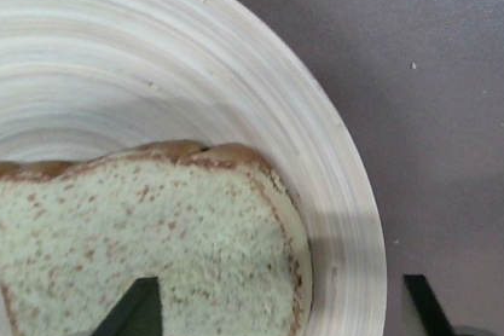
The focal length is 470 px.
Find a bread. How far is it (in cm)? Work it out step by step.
Position in the image: (181, 213)
Endpoints: (1, 285), (307, 248)
Size in pixels = sqrt((307 - 1)^2 + (285 - 248)^2) = 308 px
True size: about 13.5 cm
Depth = focal length * true size / size in pixels = 470 * 13.5 / 308 = 20.6 cm
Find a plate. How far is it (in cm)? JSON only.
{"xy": [74, 47], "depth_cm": 19.1}
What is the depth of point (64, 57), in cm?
19.4
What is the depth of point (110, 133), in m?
0.210
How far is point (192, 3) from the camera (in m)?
0.176
